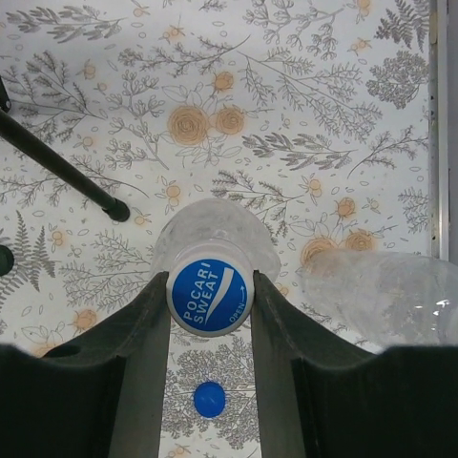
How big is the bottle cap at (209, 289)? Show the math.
Actual size ≈ 3.3 cm
Edges: (209, 239), (209, 336)
Apparent size = 336 - 239 = 97 px
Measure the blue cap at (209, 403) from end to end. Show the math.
Actual size ≈ 3.2 cm
Edges: (209, 382), (209, 417)
Apparent size = 417 - 382 = 35 px
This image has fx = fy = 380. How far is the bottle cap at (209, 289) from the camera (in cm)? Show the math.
Depth = focal length × actual size / apparent size = 380 × 3.3 / 97 = 12.9 cm
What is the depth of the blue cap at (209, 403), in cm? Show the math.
Depth = focal length × actual size / apparent size = 380 × 3.2 / 35 = 34.7 cm
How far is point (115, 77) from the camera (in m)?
0.358
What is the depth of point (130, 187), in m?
0.357
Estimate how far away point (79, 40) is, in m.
0.357
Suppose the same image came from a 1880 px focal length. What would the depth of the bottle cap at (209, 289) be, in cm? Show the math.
Depth = focal length × actual size / apparent size = 1880 × 3.3 / 97 = 64.0 cm
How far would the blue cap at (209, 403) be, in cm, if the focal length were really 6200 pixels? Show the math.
Depth = focal length × actual size / apparent size = 6200 × 3.2 / 35 = 566.9 cm
